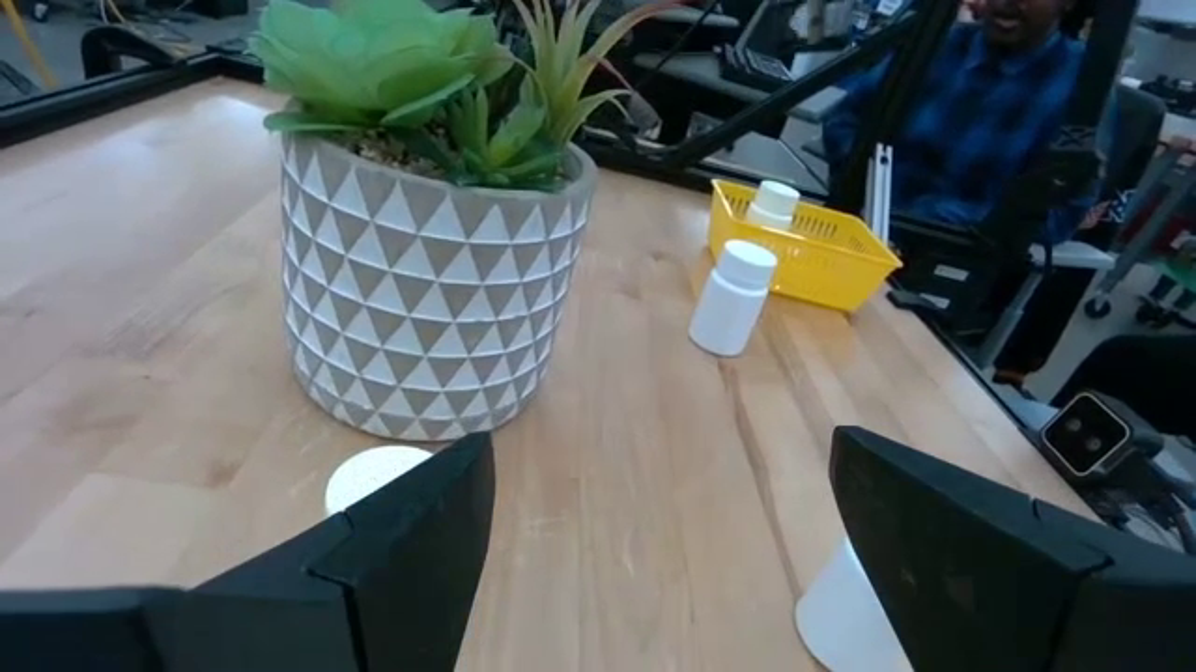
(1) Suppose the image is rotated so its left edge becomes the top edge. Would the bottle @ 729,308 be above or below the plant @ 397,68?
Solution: below
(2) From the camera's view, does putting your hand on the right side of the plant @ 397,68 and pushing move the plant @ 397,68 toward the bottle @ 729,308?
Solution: no
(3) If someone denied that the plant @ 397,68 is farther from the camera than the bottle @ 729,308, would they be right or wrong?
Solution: right
